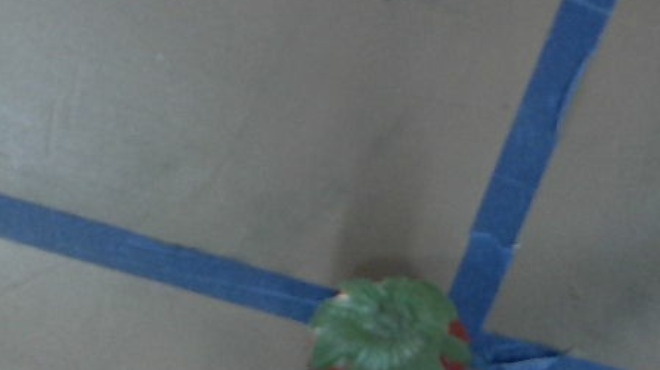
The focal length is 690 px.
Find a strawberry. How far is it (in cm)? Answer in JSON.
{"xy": [393, 344], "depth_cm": 13.0}
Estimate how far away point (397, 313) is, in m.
0.134
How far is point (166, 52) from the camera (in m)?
0.133
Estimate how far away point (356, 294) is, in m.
0.138
